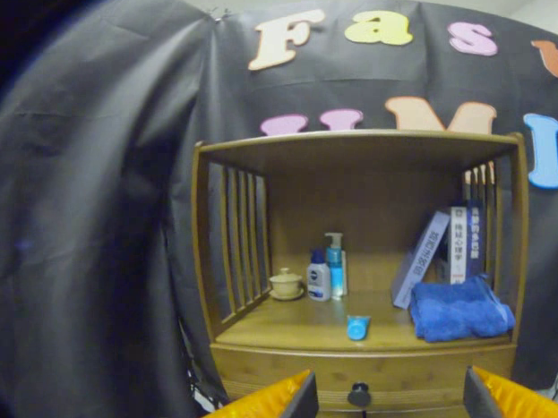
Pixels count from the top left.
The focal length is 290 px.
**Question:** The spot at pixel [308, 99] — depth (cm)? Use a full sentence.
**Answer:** Looking through the camera, the spot at pixel [308, 99] is about 88.5cm away.

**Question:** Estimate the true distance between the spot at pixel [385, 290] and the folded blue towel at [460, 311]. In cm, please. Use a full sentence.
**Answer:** The segment joining the spot at pixel [385, 290] and the folded blue towel at [460, 311] has a length of 35.7cm.

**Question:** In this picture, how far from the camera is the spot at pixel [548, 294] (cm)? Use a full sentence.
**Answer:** The spot at pixel [548, 294] is at a depth of 62.5cm.

